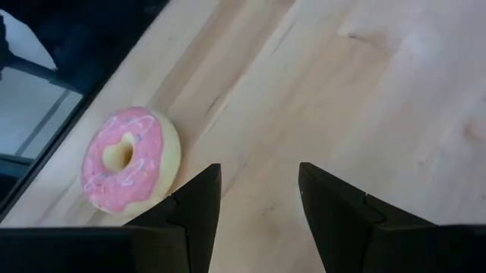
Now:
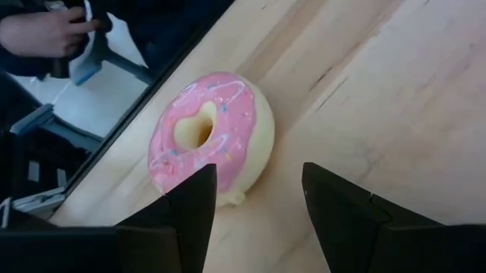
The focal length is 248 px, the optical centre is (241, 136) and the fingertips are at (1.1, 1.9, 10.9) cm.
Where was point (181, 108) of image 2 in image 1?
[106, 138]
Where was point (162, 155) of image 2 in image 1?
[94, 178]
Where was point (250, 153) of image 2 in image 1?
[161, 171]
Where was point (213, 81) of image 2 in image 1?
[129, 116]
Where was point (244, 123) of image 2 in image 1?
[155, 149]
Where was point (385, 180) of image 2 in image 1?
[250, 176]
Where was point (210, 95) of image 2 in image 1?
[128, 127]
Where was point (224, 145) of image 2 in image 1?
[142, 166]
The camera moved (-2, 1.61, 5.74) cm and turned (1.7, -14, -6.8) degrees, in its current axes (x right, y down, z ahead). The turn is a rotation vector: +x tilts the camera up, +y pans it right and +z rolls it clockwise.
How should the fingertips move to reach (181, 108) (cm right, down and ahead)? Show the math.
In image 1: (106, 138)
Lens distortion: small
Corrected for the turn = (106, 138) rotated by (-1.7, 14, 6.8) degrees = (177, 134)
Disparity in y = 134 − 108 = 26 px
Pixels from centre = 134 − 136 = -2 px
Depth = (focal length × move down − pixels from centre × move ahead) ÷ disparity = (248 × 1.61 − (-2) × 5.74) ÷ 26 = (399.28 − (-11.48)) ÷ 26 = 410.76 ÷ 26 = 15.8 cm
Right of the camera = (x − centre x) × depth ÷ focal length = (181 − 241) × 15.8 ÷ 248 = -3.8 cm
Down from the camera = (y − centre y) × depth ÷ focal length = (108 − 136) × 15.8 ÷ 248 = -1.8 cm
Offset = (right, down, depth) − fingertips = (-3.8, -1.8, 15.8) − (1.1, 1.9, 10.9) = (-4.9, -3.7, 4.9) cm
Between the fingers? no
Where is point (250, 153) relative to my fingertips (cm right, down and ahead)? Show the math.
In image 1: (161, 171)
Lens distortion: small
Corrected for the turn = (161, 171) rotated by (-1.7, 14, 6.8) degrees = (220, 171)
Disparity in x = 220 − 250 = -30 px
Pixels from centre = 220 − 241 = -21 px
Depth = (focal length × move right − pixels from centre × move ahead) ÷ disparity = (248 × (-2) − (-21) × 5.74) ÷ (-30) = (-496 − (-120.54)) ÷ (-30) = -375.46 ÷ (-30) = 12.5 cm
Right of the camera = (x − centre x) × depth ÷ focal length = (250 − 241) × 12.5 ÷ 248 = 0.5 cm
Down from the camera = (y − centre y) × depth ÷ focal length = (153 − 136) × 12.5 ÷ 248 = 0.9 cm
Offset = (right, down, depth) − fingertips = (0.5, 0.9, 12.5) − (1.1, 1.9, 10.9) = (-0.6, -1.0, 1.6) cm
Between the fingers? no
